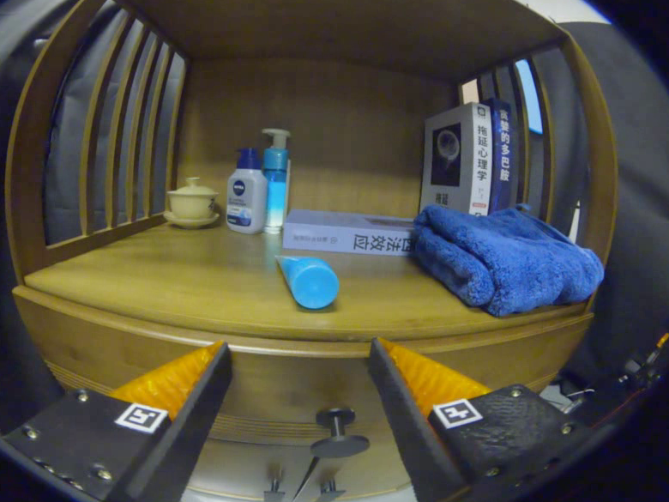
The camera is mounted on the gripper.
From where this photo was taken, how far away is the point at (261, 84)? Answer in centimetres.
Estimated at 41.9cm.

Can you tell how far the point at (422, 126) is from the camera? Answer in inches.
Somewhere near 18.8in.

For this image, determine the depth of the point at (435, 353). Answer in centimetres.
Somewhere near 15.8cm.

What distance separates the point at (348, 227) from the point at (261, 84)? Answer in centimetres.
Looks like 36.0cm.

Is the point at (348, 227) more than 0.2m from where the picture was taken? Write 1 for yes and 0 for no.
1

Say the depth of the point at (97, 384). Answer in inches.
Around 5.2in.

